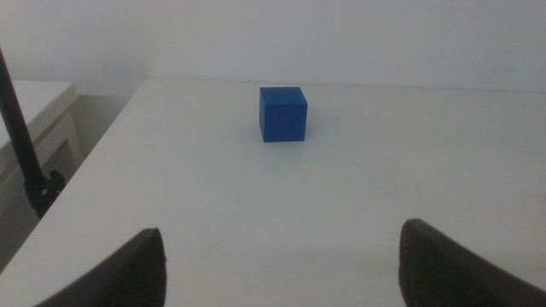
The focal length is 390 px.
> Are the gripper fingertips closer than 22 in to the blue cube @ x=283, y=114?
yes
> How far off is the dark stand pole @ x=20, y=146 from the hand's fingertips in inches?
about 16.8 in
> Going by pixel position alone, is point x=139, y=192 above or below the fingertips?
above
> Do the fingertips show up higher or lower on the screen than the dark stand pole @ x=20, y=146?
lower
